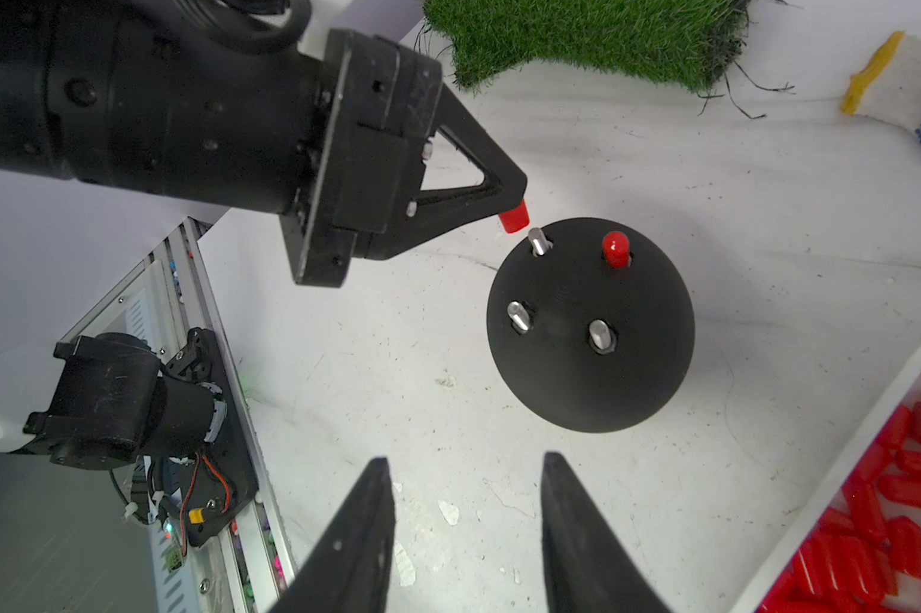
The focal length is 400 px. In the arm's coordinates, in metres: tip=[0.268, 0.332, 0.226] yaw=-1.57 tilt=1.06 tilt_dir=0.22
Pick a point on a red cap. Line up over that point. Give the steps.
Red cap: pixel (614, 248)
Going straight down, the gripper lands at: (579, 502)
Gap right in the picture: about 0.046 m
Gap up in the picture: about 0.094 m
Picture right, in the arm's axes = (cos(yaw), sin(yaw)) = (cos(-1.57), sin(-1.57)) = (0.001, -1.000)
Picture up, in the arm's axes = (-sin(yaw), cos(yaw)) = (1.000, 0.001)
Move = gap right * picture right + gap up * picture up = 0.046 * (0.001, -1.000) + 0.094 * (1.000, 0.001) = (0.094, -0.046) m
Goal = tip + move = (0.268, 0.332) + (0.094, -0.046) = (0.362, 0.286) m
Length of the move = sqrt(0.094^2 + (-0.046)^2) = 0.105 m
Lined up to begin with (within 0.02 m)? 0.105 >= 0.02, so no
